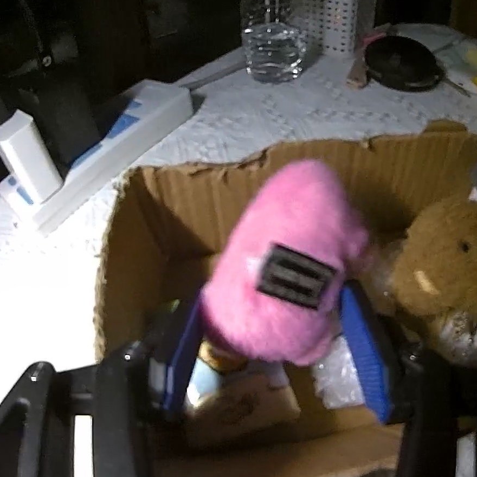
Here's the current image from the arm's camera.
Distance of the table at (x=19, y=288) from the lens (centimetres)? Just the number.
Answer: 16.9
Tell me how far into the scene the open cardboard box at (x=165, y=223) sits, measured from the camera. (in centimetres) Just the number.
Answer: 16.2
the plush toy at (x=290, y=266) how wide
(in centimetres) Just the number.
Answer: 4.3
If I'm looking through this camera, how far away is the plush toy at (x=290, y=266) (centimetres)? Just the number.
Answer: 10.4
